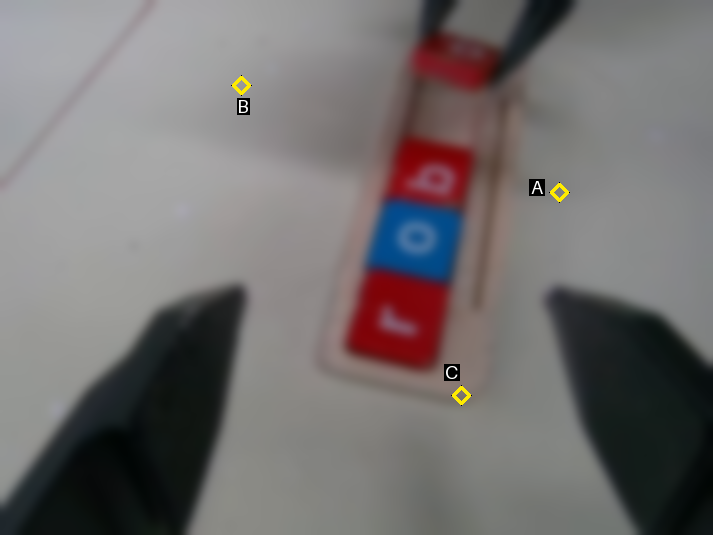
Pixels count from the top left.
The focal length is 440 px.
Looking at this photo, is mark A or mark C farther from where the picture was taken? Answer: mark A
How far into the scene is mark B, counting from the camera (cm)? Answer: 22.2 centimeters
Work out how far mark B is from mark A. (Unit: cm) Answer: 16.0 centimeters
